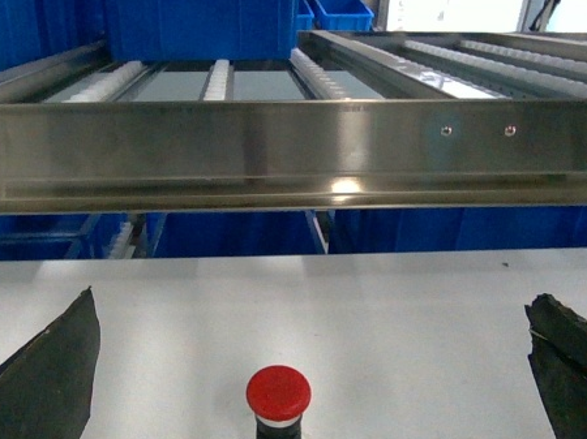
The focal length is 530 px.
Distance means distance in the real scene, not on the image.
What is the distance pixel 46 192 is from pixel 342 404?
293 mm

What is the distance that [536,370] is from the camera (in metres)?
0.103

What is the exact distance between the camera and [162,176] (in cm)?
43.5

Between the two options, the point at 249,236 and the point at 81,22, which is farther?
the point at 249,236

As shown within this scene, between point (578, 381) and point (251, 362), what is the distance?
0.346 metres

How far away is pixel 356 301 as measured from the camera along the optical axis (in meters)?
0.484

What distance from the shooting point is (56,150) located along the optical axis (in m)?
0.417

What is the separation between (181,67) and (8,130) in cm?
53.4

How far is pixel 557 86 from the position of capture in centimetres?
73.2

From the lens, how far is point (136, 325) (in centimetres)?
44.5

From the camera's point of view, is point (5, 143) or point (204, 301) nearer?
point (5, 143)

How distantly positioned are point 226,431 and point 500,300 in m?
0.282

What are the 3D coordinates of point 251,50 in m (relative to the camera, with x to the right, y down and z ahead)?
(-0.073, -0.290, 0.896)

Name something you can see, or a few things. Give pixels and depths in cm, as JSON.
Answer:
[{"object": "red button", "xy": [278, 418], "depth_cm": 29.2}]

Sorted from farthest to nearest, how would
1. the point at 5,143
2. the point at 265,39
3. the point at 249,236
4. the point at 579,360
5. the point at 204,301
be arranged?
the point at 249,236 → the point at 265,39 → the point at 204,301 → the point at 5,143 → the point at 579,360

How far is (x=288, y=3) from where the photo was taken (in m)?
0.868

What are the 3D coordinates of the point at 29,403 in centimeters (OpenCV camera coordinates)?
(-3.8, 2.6, 7.4)

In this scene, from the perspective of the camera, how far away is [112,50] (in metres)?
0.862
